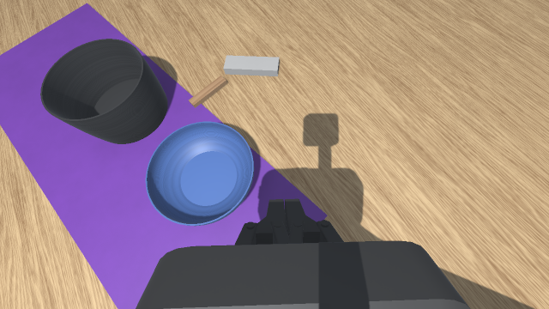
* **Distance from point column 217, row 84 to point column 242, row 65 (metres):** 0.051
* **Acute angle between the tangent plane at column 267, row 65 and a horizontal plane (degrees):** 1
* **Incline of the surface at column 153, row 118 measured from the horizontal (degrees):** 83
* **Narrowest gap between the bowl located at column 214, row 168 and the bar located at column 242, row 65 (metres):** 0.117
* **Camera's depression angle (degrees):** 68
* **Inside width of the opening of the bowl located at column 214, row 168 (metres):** 0.128
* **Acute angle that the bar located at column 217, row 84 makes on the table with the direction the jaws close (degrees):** 43
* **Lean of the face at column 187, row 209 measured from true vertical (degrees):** 57
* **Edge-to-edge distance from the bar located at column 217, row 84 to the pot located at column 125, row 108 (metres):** 0.034
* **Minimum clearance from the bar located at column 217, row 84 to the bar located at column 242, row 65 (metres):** 0.012
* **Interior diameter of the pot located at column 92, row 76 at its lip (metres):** 0.125
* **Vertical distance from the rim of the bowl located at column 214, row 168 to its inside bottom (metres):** 0.035
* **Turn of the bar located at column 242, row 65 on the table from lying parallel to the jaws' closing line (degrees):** 7
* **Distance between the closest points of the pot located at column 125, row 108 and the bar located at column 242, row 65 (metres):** 0.098
